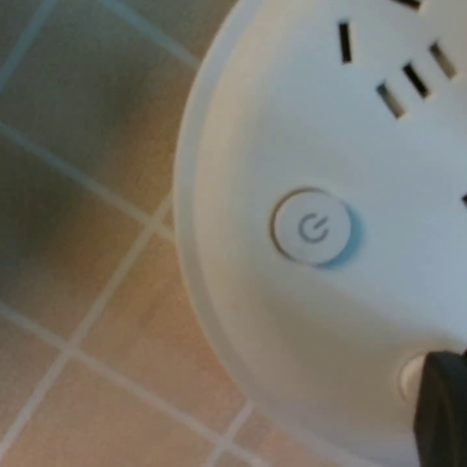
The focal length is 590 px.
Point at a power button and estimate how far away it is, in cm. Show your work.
Pixel: (312, 226)
Endpoints: (275, 213), (349, 242)
Size in pixels = √((349 − 275)² + (242 − 213)²) = 79 px
True size ≈ 1.5 cm
Depth = focal length × true size / size in pixels = 590 × 1.5 / 79 = 11.2 cm
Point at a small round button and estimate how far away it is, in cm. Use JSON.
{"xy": [408, 377], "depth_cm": 12.1}
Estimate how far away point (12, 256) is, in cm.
14.2
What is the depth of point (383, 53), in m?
0.107
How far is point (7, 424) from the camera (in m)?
0.150
